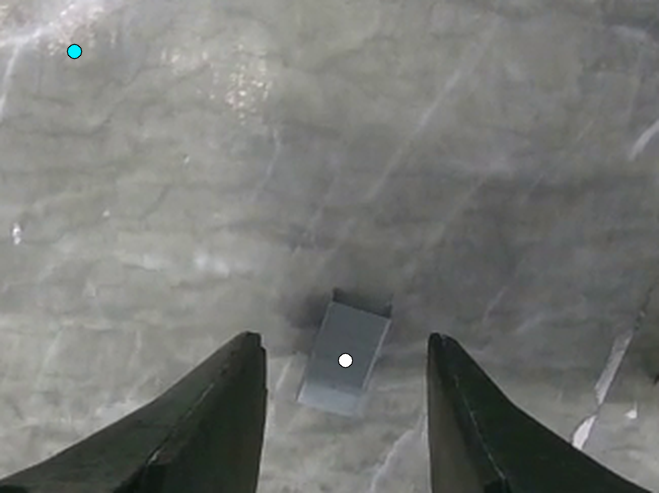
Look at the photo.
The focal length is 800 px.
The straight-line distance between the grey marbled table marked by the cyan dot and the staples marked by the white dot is 79 mm.
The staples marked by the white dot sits 167 mm from the camera.
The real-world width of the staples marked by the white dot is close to 14 mm.
